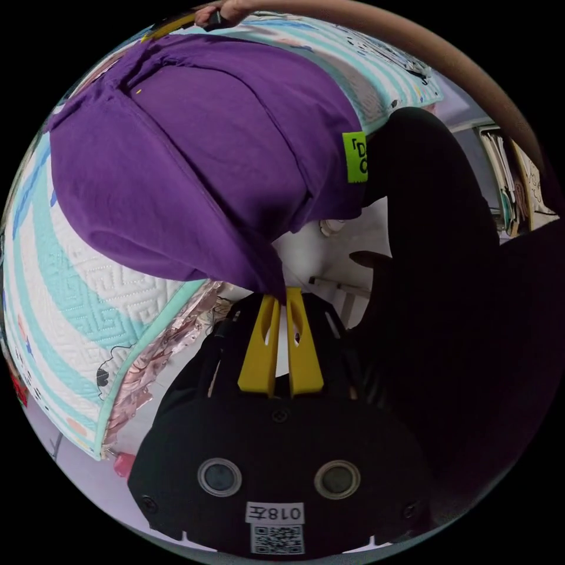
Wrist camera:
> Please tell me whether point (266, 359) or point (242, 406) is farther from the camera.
The more distant is point (266, 359).
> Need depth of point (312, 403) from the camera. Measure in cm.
I'd estimate 5.0 centimeters.
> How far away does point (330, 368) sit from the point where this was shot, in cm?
I'd say 6.8 centimeters.
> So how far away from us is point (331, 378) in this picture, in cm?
It's about 6.4 centimeters away.
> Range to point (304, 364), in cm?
It's roughly 7.0 centimeters from the lens.
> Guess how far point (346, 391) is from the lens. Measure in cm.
About 5.8 centimeters from the camera.
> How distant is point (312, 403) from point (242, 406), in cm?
2.5 centimeters
